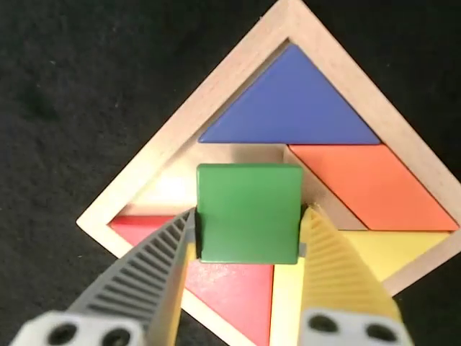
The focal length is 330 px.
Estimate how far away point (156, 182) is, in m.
0.132
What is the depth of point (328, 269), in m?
0.091
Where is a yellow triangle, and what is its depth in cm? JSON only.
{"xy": [386, 250], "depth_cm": 13.2}
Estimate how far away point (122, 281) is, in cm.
8.8
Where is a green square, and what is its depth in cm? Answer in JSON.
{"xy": [248, 203], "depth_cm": 11.3}
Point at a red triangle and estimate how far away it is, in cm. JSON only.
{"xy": [235, 291], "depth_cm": 14.5}
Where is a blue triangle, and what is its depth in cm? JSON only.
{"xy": [292, 106], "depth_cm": 11.3}
